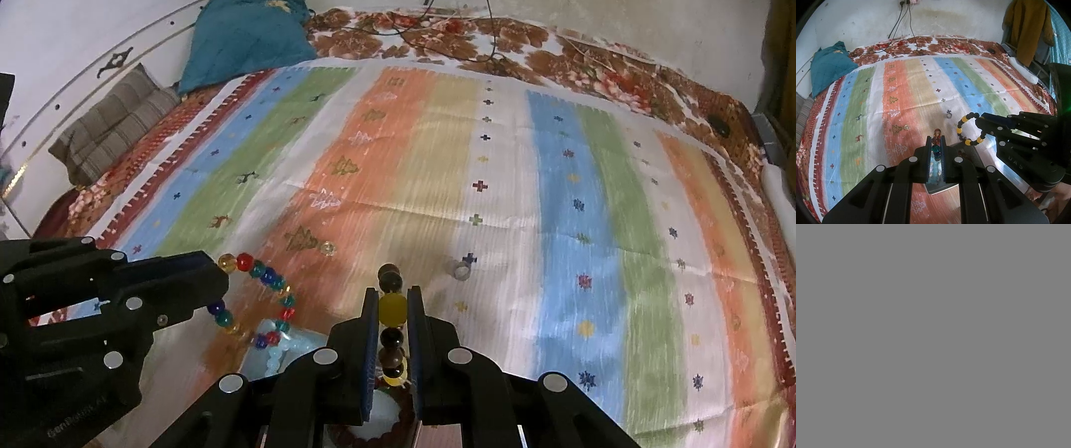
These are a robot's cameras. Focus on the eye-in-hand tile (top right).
> What's the 3D distance point (x=878, y=142) to point (x=868, y=60)? Reply in plain English.
The distance separating point (x=878, y=142) and point (x=868, y=60) is roughly 24.5 inches.
> Looking at this photo, would you say point (x=878, y=142) is nearer to the camera than point (x=884, y=88)?
Yes
> depth from camera for point (x=963, y=96)
Reply in plain English.
The camera's distance to point (x=963, y=96) comes out to 16.7 inches.
> Of point (x=893, y=73) and point (x=859, y=95), which has the smaller depth? Reply in plain English.
Between point (x=893, y=73) and point (x=859, y=95), the lens is nearest to point (x=859, y=95).
> Find the depth of point (x=868, y=60). Reply in plain English.
The estimated depth of point (x=868, y=60) from the camera is 22.3 inches.
> How far from the camera would you say point (x=959, y=107) is? Reply in plain English.
Point (x=959, y=107) appears at a camera distance of 15.2 inches.
> Measure point (x=959, y=107) to point (x=963, y=96), straight line. Reply in plain English.
The straight-line distance between point (x=959, y=107) and point (x=963, y=96) is 2.6 inches.
